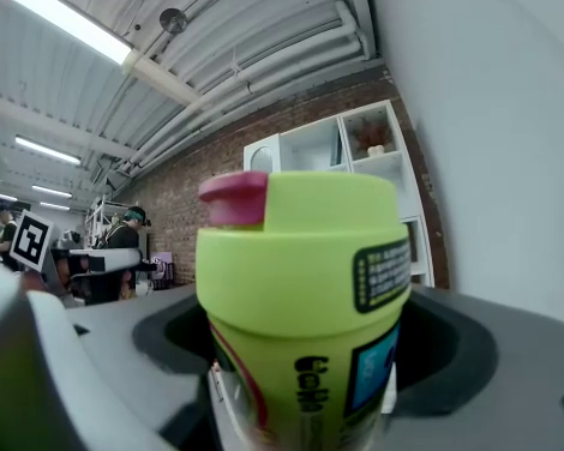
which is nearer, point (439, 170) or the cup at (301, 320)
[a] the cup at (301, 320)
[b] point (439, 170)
a
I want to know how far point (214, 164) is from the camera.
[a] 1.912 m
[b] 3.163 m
a
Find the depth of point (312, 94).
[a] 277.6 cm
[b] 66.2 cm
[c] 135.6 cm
c
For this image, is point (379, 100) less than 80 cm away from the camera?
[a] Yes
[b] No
b
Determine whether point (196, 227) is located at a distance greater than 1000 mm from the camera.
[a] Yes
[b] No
a
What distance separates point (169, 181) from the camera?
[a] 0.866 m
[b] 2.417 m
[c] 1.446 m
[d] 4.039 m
b
